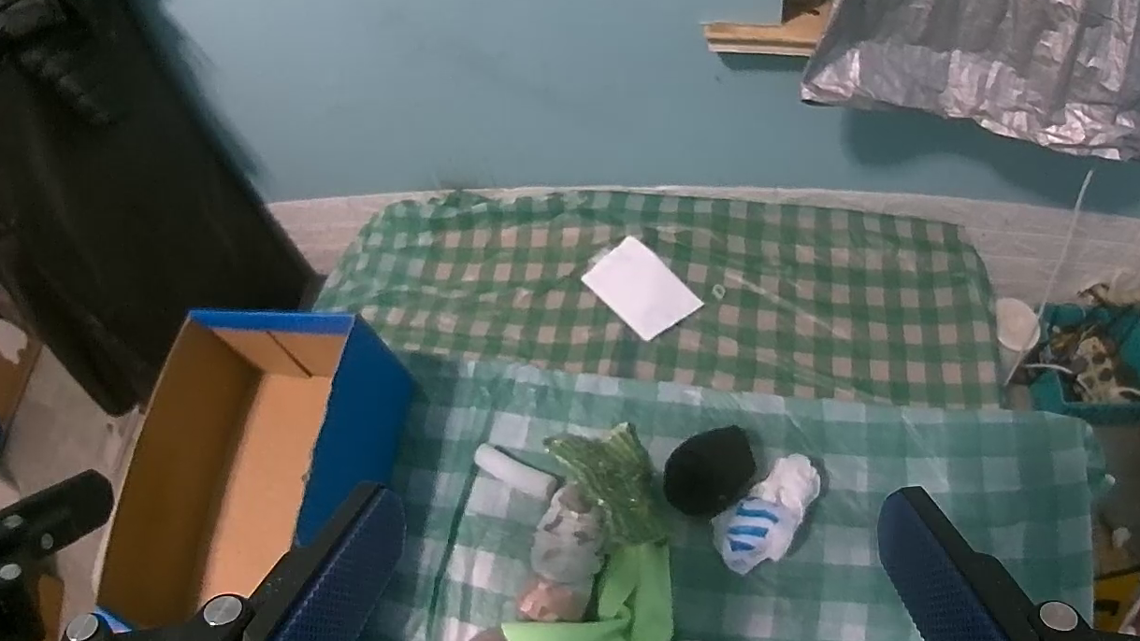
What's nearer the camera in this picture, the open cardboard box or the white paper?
Pretty sure it's the open cardboard box.
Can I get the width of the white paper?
12 cm
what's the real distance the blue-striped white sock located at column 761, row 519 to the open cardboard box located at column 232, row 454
I'd say 51 cm.
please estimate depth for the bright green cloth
It's roughly 35 cm from the lens.
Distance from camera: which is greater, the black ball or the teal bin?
Farther: the teal bin
